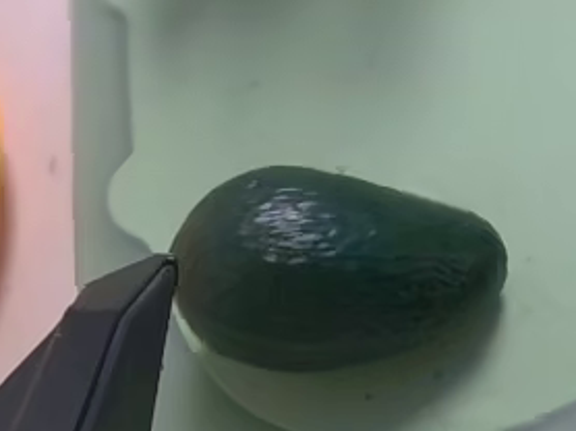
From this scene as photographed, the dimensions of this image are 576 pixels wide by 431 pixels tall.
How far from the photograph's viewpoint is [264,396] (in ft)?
0.786

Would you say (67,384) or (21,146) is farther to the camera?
(21,146)

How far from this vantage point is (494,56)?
282mm

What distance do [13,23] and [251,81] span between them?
0.105 m

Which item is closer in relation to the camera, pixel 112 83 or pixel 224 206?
pixel 224 206

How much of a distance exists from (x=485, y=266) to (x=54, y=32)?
0.198m

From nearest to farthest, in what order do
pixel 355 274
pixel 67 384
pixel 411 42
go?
pixel 67 384, pixel 355 274, pixel 411 42

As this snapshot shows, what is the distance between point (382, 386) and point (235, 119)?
10.9 centimetres

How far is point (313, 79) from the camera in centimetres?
29.1

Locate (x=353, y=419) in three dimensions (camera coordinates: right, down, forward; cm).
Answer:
(1.9, 5.9, 23.2)

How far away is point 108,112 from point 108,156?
0.061 feet

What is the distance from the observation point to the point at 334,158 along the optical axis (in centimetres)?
27.4

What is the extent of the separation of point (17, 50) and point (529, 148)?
0.196 metres

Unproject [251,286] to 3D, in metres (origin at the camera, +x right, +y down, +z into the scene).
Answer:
(-0.008, 0.017, 0.197)

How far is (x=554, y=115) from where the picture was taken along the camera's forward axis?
0.267 m

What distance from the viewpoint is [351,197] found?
0.208m

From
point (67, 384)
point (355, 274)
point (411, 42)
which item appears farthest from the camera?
point (411, 42)

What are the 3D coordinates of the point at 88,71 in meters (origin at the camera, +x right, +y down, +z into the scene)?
(-0.074, -0.053, 0.312)

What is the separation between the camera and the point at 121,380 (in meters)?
0.098

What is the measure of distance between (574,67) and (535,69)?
0.013 metres

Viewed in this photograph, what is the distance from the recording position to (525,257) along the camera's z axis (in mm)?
245

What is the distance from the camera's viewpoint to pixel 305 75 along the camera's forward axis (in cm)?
29.2

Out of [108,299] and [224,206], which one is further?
[224,206]
